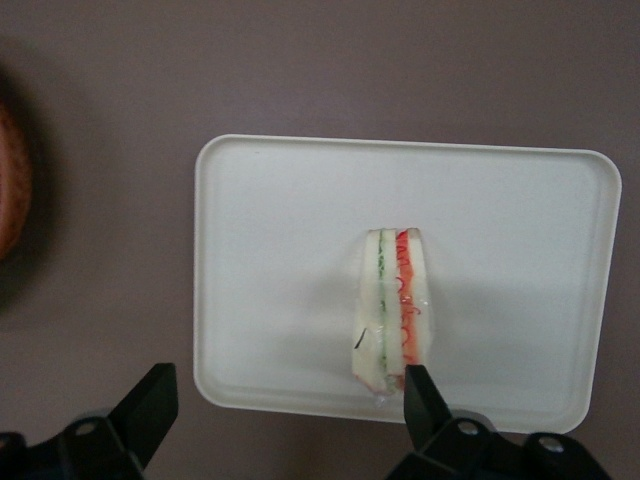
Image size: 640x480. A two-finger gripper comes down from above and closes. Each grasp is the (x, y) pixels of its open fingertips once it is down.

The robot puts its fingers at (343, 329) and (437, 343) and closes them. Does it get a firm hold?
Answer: Yes

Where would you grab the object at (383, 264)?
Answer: [[343, 323], [438, 333]]

